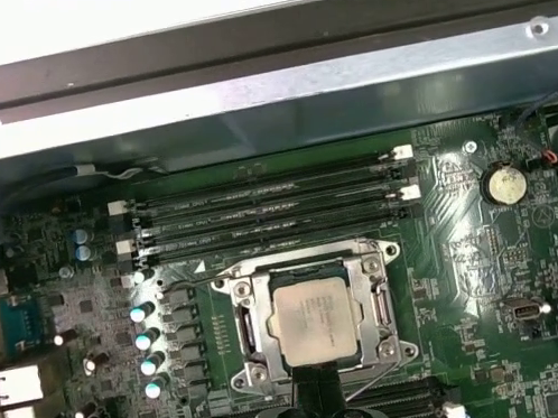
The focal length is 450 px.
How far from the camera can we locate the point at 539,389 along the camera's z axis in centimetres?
23.5

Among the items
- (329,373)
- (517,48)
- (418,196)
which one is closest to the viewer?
(517,48)

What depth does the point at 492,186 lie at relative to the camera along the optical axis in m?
0.230

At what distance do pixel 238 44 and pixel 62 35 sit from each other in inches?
9.02

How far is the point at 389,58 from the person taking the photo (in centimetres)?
8.9

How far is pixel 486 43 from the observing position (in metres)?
0.088

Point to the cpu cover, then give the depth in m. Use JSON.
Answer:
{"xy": [261, 318], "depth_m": 0.234}

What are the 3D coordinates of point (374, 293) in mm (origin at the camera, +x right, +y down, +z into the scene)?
(50, 44, 232)

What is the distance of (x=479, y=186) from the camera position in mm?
236

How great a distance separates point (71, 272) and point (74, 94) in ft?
0.579

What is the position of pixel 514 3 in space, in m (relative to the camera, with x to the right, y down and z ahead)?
(0.047, -0.041, 0.087)

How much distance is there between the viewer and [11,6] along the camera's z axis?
0.269 meters

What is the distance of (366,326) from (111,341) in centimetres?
13.8

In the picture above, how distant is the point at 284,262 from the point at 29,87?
164mm

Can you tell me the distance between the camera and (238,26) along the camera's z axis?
90 millimetres

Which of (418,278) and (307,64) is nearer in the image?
(307,64)

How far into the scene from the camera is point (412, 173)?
225 millimetres

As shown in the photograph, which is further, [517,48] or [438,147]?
[438,147]
